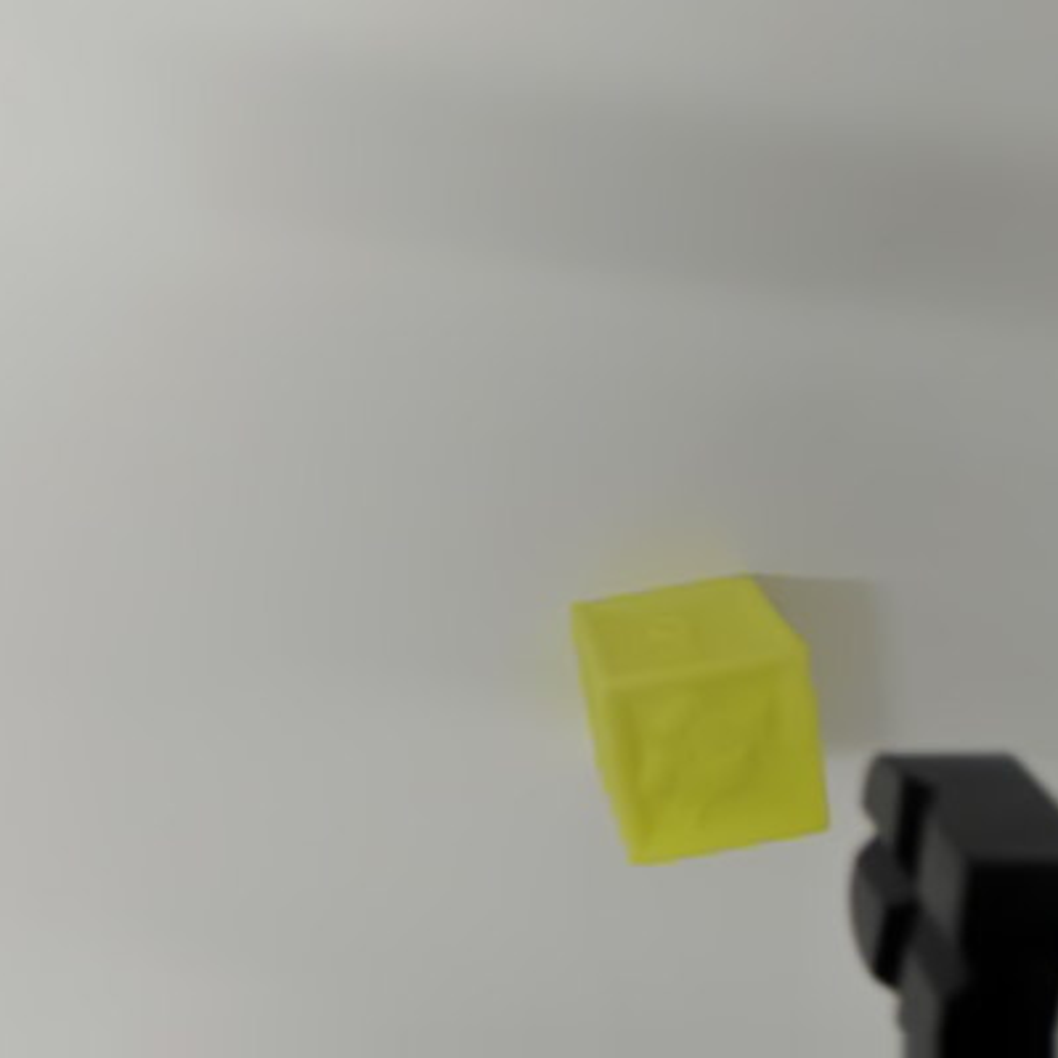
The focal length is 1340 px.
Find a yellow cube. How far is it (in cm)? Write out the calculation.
Location: (698, 680)
Endpoints: (680, 588), (728, 846)
Size in the image = √((728 − 680)² + (846 − 588)²) = 262 px
True size ≈ 7.2 cm
Distance from the camera = focal length × true size / size in the image = 1340 × 7.2 / 262 = 36.8 cm
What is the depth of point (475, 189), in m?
0.369
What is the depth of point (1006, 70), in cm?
36.0
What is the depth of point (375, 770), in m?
0.414
